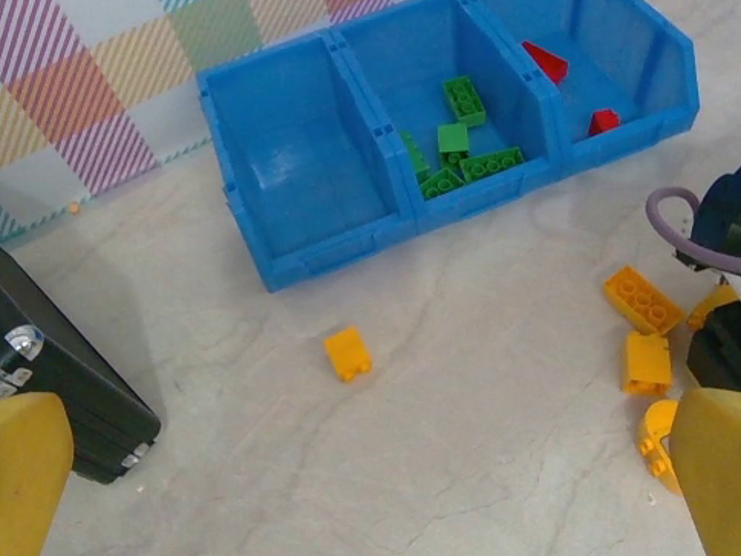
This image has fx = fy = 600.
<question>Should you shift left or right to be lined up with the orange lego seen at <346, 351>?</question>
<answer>Left</answer>
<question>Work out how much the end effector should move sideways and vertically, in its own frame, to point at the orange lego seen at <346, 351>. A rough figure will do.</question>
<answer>1 inch to the left, 11 inches down</answer>
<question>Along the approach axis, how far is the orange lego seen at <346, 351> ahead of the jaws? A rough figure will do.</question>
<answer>14 inches</answer>
